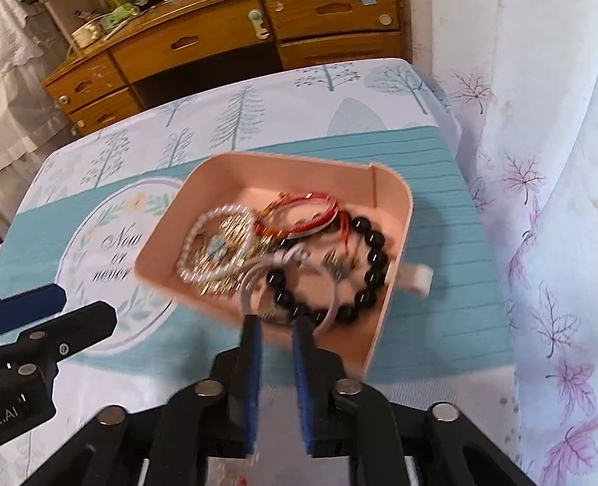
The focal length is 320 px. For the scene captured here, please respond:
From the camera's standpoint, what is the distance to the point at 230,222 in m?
0.27

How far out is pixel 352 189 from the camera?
239 mm

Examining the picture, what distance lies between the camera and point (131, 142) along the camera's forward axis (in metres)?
0.40

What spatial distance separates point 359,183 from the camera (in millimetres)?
231

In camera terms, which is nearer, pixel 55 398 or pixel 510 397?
pixel 510 397

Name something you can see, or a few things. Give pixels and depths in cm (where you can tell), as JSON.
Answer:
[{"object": "black bead bracelet", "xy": [370, 277]}, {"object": "pink tray", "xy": [359, 339], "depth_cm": 19.6}]

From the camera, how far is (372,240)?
0.22 m

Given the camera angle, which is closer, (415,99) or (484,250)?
(484,250)

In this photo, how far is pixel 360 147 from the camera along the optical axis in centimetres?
29.3

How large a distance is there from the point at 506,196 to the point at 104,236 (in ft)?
1.88

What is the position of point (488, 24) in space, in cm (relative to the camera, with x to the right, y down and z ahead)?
(27.4, -30.6, 30.6)

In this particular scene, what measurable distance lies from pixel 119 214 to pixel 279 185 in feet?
0.64

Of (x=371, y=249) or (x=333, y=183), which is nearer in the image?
(x=371, y=249)

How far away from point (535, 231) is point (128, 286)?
0.43 meters

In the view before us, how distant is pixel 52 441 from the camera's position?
0.612 feet

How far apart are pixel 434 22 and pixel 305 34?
1.322ft

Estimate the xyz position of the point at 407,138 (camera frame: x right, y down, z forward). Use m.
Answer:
(0.107, -0.102, 0.288)

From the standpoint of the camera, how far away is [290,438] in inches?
6.79
